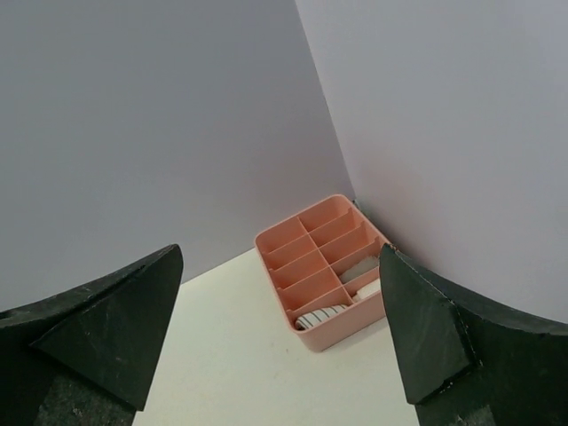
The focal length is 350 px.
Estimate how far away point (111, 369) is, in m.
0.093
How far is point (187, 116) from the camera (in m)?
0.695
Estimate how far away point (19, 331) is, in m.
0.063
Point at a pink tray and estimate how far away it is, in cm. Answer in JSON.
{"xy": [306, 250], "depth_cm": 79.6}
